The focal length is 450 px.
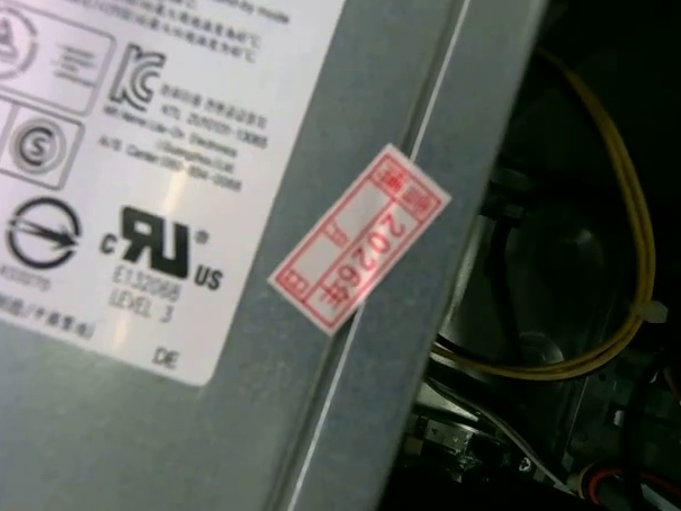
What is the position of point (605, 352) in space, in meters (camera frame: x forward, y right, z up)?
(0.118, 0.071, -0.026)

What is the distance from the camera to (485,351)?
0.188 meters

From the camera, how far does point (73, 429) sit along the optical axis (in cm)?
3.6

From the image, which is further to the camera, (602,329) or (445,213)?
(602,329)

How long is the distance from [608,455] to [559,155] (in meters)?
0.125

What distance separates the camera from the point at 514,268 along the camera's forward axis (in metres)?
0.190

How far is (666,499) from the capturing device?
134 mm

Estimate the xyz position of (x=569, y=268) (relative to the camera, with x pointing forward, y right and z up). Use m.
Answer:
(0.191, 0.099, -0.006)

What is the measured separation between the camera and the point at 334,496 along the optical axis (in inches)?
1.40

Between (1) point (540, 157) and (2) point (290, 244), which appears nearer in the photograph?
(2) point (290, 244)

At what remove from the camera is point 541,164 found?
183 millimetres

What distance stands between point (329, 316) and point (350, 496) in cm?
1.5

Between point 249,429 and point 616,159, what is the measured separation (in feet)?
0.338

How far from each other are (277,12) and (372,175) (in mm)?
16

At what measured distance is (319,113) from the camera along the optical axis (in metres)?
0.037

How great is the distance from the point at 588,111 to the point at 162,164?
0.325 feet

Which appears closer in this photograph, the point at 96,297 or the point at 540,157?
the point at 96,297

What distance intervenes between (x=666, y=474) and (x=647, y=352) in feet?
0.183

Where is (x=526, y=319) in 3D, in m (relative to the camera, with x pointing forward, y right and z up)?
(0.190, 0.080, -0.027)

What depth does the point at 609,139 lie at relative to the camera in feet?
0.327

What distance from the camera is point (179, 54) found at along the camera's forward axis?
3.7 centimetres
